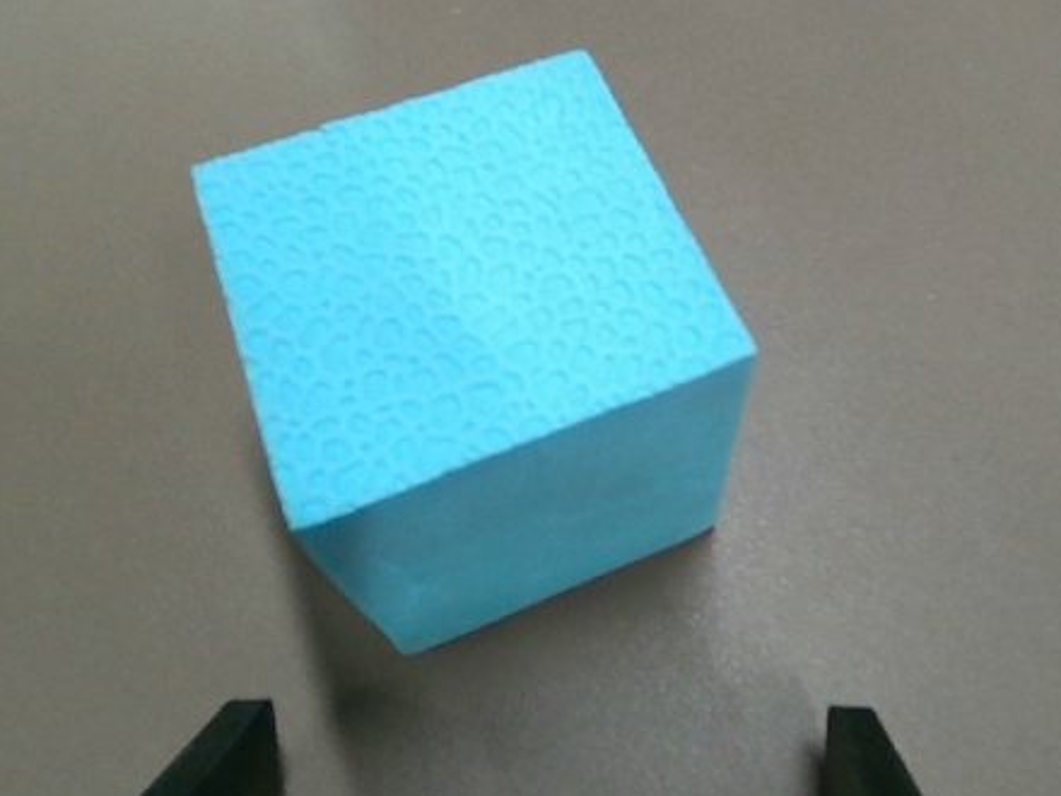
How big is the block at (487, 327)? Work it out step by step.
True size ~ 8.2 cm
Endpoints: (417, 100), (567, 586)
Size in pixels = sqrt((567 - 417)**2 + (586 - 100)**2) = 509 px
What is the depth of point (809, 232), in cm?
20.3
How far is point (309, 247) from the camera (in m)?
0.125
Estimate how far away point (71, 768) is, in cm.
15.1
